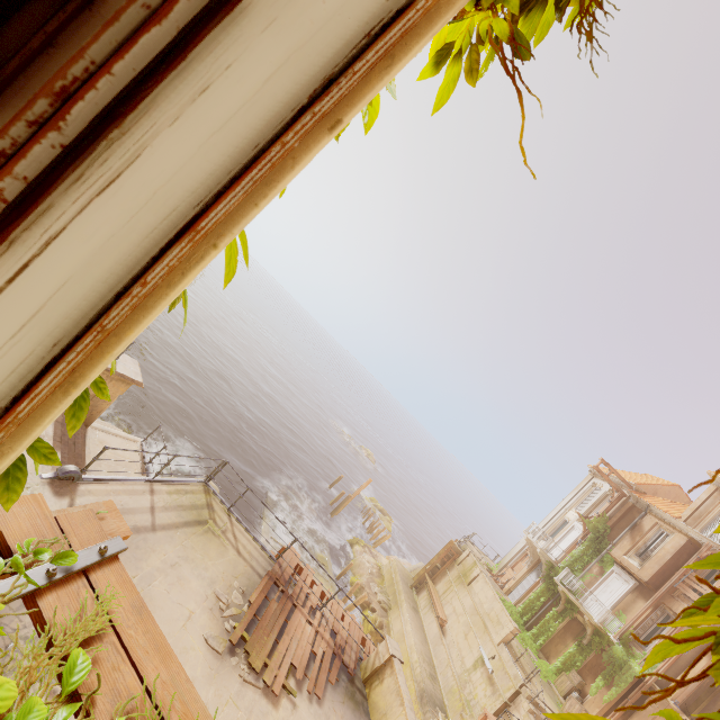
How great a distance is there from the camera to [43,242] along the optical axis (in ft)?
1.46

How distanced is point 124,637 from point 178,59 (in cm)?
248

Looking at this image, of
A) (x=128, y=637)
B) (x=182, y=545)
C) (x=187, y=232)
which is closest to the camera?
(x=187, y=232)

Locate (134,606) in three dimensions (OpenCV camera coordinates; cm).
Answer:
(-125, 137, 200)

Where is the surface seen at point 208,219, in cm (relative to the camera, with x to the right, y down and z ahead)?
(-25, -23, 60)

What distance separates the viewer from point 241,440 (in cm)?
3600

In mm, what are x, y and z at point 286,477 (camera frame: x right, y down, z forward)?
(-7663, 12226, 37438)

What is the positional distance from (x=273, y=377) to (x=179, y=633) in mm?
62965

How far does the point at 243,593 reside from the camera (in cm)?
930

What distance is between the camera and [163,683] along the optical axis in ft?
5.95

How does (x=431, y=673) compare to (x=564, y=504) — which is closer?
(x=431, y=673)

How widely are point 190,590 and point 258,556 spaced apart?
9.71ft

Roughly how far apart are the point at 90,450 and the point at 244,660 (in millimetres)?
8079

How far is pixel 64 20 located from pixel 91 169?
133 mm

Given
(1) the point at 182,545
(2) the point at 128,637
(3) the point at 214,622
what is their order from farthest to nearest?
(1) the point at 182,545
(3) the point at 214,622
(2) the point at 128,637

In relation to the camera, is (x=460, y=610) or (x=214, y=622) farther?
(x=460, y=610)

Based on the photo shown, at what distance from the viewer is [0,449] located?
2.38 ft

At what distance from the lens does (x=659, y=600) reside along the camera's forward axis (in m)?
21.5

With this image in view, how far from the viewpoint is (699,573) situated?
2127 cm

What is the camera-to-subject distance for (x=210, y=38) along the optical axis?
421 mm

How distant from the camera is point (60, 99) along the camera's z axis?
0.38m

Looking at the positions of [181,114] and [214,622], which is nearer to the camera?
[181,114]

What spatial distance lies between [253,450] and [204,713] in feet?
120
